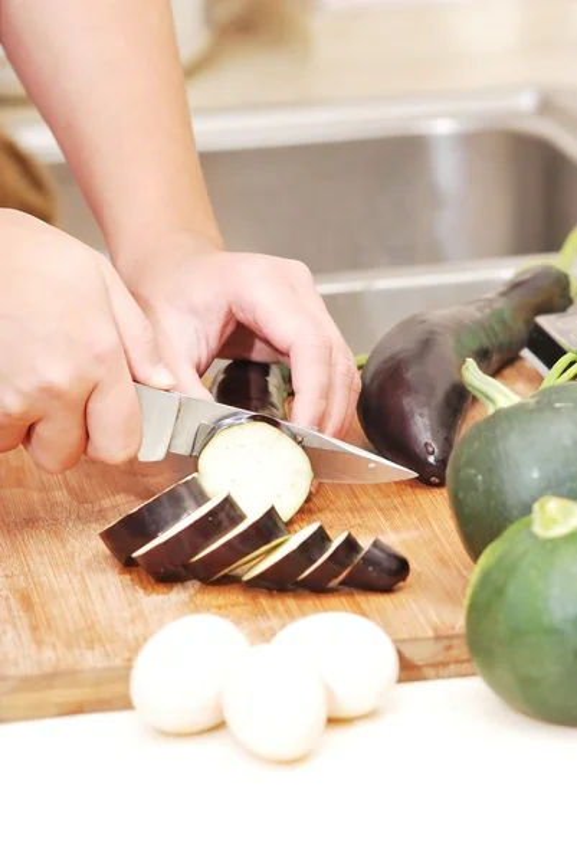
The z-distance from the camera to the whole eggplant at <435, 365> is 1074 millimeters.
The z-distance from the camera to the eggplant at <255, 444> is 1014 millimeters.
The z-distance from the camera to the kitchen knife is 1019 millimeters.
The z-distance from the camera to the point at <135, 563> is 975 millimeters.
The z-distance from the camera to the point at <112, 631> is 923 millimeters.
